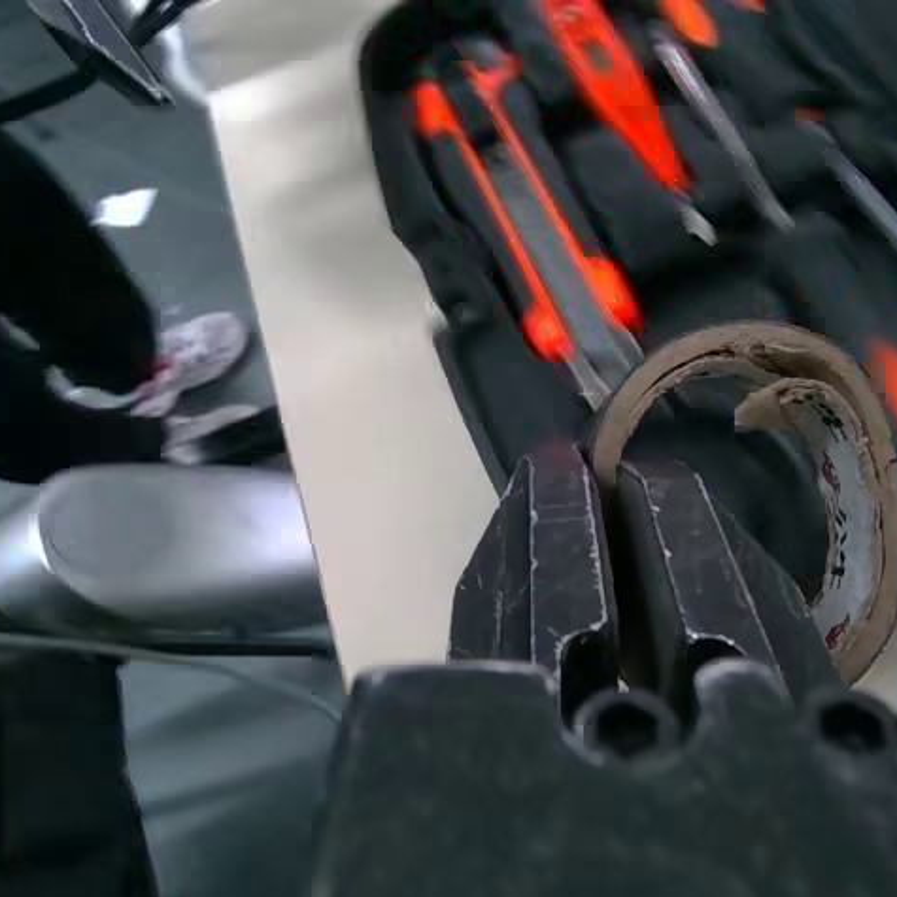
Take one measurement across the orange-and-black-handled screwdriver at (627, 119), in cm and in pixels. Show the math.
Actual size: about 1.6 cm
Opposite edges: (611, 129), (655, 103)
Size in the image = sqrt((655 - 611)^2 + (129 - 103)^2) = 51 px
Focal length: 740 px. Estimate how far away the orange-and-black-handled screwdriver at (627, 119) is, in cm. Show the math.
Depth = focal length * actual size / size in the image = 740 * 1.6 / 51 = 23.2 cm
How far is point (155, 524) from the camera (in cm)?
38.4
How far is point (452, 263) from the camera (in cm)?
21.3
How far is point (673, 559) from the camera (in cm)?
7.1
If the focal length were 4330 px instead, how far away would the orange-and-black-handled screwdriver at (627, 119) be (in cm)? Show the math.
Depth = focal length * actual size / size in the image = 4330 * 1.6 / 51 = 135.8 cm
